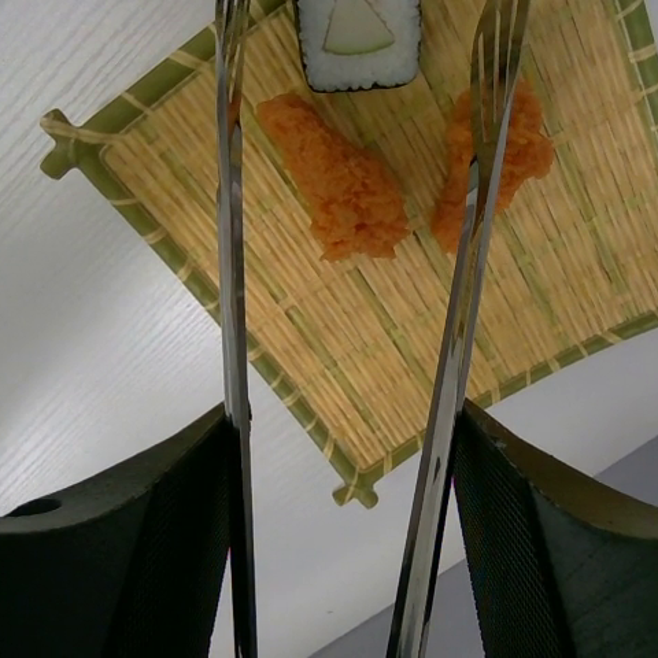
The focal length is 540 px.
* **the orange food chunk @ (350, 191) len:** 6.2 cm
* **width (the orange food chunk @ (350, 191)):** 3.1 cm
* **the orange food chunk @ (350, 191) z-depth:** 19.3 cm
